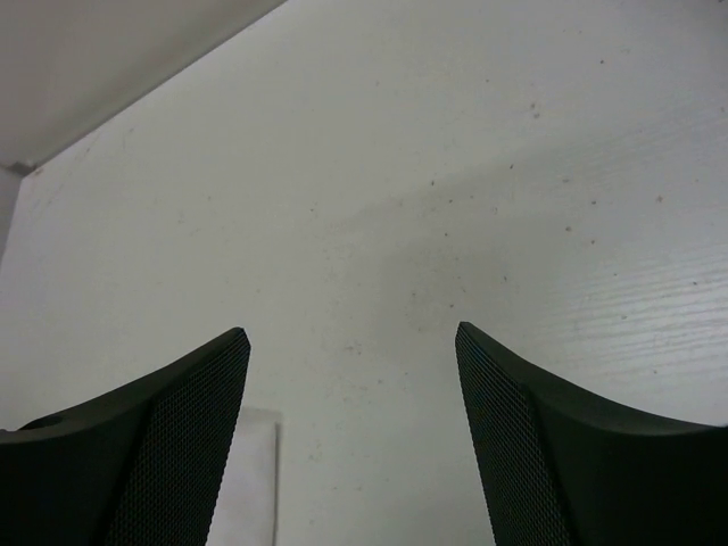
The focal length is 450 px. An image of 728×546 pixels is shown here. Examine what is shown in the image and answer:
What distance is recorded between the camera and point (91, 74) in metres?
0.58

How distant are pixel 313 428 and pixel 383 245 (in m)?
0.13

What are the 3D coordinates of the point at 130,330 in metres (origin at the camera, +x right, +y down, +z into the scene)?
(-0.232, 0.053, 0.438)

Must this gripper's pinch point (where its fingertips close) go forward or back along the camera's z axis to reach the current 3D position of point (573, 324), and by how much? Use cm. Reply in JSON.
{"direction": "forward", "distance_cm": 8.4}

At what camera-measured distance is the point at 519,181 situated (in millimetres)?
271

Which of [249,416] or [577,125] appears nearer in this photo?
[577,125]

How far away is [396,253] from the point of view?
11.93 inches

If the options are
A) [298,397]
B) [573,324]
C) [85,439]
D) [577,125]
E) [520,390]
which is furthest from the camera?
[298,397]

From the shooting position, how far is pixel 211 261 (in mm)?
403

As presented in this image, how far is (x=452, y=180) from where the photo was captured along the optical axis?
0.971ft

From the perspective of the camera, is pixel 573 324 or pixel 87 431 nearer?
pixel 87 431

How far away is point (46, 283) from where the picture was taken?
56.2 centimetres

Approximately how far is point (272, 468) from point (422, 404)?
12.0 cm

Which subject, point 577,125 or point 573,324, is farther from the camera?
point 577,125

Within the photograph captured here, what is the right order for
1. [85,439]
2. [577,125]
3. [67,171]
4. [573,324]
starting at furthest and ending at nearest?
[67,171], [577,125], [573,324], [85,439]

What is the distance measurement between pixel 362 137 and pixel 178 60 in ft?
1.13

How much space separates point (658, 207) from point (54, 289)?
62.5cm

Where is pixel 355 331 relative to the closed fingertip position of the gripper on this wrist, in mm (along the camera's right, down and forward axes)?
(-2, 17, 152)

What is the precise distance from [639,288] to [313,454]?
0.22m

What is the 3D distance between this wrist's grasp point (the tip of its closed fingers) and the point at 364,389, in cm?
14.7

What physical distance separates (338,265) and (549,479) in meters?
0.26

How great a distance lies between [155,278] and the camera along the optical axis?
0.44 metres

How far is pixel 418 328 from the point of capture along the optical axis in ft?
0.92

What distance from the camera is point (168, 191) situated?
47.1 cm

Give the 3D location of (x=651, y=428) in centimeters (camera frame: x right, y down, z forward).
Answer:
(4.0, 2.1, 6.3)

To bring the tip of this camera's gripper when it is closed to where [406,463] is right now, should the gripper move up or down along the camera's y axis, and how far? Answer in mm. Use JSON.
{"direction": "down", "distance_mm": 89}

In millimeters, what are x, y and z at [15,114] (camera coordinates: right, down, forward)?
(-514, -239, 648)
